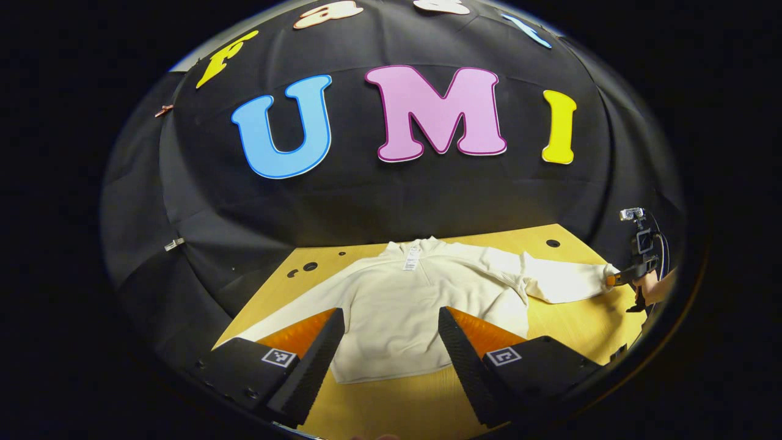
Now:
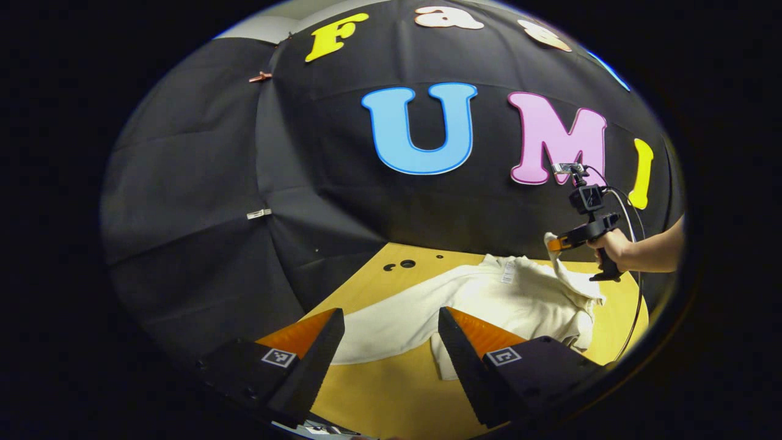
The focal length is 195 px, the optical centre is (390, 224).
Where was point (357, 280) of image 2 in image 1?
[263, 292]
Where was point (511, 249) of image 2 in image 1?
[415, 231]
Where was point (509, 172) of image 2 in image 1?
[377, 153]
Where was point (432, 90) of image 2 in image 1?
[288, 91]
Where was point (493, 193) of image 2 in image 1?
[367, 179]
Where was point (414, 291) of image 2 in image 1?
[311, 294]
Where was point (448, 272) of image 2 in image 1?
[346, 268]
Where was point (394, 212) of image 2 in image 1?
[283, 218]
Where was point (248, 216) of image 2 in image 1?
[166, 248]
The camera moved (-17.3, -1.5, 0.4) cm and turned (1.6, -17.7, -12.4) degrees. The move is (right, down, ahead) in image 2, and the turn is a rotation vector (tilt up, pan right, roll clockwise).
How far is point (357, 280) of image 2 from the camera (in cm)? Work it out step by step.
In image 1: (263, 292)
Lens distortion: too large to triangulate
Depth ~ 58.4 cm
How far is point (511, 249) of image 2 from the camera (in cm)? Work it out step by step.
In image 1: (415, 231)
Lens distortion: too large to triangulate
Depth ~ 57.9 cm
